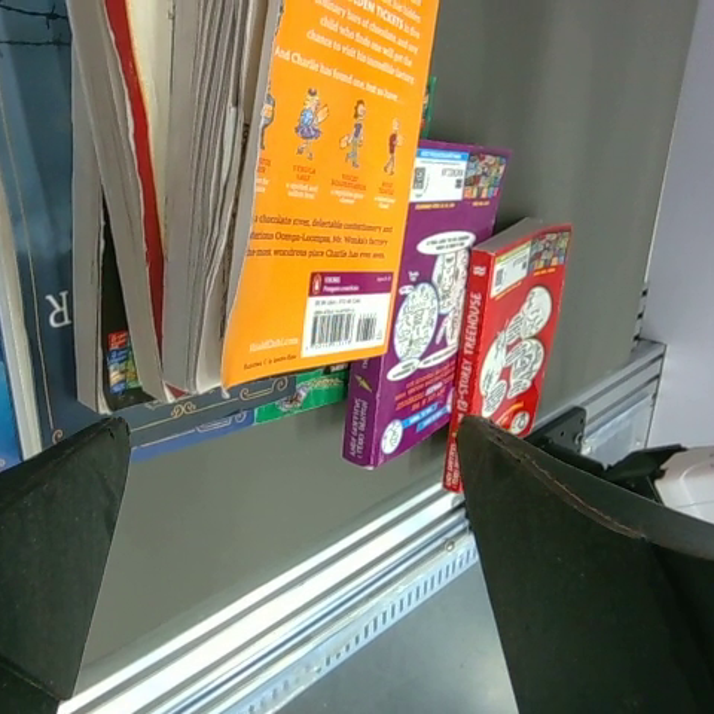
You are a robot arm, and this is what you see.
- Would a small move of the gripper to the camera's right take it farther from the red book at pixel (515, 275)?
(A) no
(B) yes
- A
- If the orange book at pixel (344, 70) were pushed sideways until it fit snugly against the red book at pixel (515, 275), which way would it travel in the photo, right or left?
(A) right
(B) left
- A
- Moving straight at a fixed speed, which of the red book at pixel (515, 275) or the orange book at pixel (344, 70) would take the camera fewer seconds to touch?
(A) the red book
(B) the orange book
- B
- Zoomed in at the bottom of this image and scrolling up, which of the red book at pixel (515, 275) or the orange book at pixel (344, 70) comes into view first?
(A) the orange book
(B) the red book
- B
